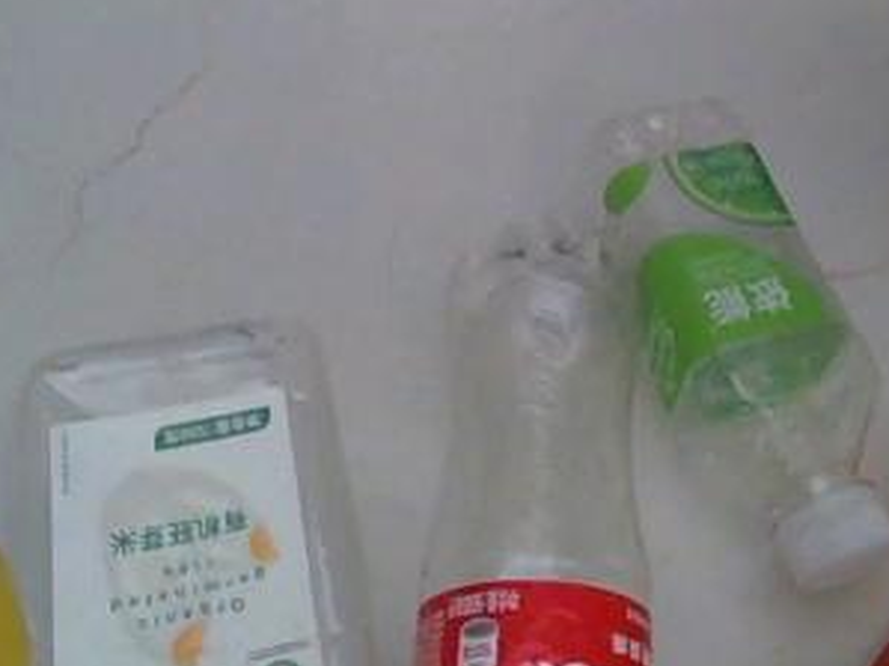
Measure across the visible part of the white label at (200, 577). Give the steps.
True size ≈ 5.9 cm
Edges: (53, 597), (306, 563)
Size in pixels = √((306 - 53)² + (597 - 563)²) = 255 px
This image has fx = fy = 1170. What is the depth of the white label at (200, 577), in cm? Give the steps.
Distance = focal length × true size / size in pixels = 1170 × 5.9 / 255 = 27.1 cm
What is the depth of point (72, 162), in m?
0.42
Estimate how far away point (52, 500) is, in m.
0.29
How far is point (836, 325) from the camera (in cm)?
35.4
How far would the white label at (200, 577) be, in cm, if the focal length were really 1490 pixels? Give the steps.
Distance = focal length × true size / size in pixels = 1490 × 5.9 / 255 = 34.5 cm
